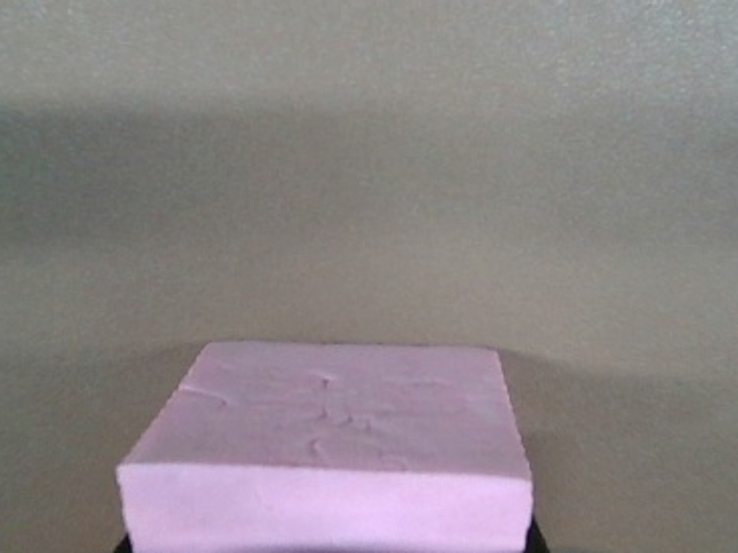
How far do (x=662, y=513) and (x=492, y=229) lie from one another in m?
0.078

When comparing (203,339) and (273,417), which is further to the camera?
(203,339)

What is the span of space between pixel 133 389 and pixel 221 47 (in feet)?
0.262

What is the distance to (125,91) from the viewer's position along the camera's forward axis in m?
0.163

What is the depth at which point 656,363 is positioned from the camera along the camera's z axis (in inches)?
6.70

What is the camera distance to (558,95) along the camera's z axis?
15.6 cm

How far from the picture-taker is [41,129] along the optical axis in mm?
166

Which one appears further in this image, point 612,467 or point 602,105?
point 612,467

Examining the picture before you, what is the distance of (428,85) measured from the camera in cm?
15.7

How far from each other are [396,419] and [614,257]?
6.3 centimetres

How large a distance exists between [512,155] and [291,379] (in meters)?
0.064

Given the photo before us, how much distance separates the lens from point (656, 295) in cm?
16.6

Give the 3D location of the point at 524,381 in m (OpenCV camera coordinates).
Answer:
(0.035, 0.023, 0.173)

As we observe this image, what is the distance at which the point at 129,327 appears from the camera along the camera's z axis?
6.97 inches

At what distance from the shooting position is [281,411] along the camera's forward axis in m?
0.136

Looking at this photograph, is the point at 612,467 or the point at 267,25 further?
the point at 612,467

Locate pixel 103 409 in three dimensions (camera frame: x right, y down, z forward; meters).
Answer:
(-0.061, 0.030, 0.183)

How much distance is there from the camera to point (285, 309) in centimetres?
17.3

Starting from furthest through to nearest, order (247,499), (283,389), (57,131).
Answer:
(57,131) → (283,389) → (247,499)

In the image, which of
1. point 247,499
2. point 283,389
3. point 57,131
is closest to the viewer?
point 247,499

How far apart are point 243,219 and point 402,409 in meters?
0.056

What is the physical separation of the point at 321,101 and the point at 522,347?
0.069m

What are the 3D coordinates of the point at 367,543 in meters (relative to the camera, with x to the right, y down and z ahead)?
(0.000, 0.040, 0.120)
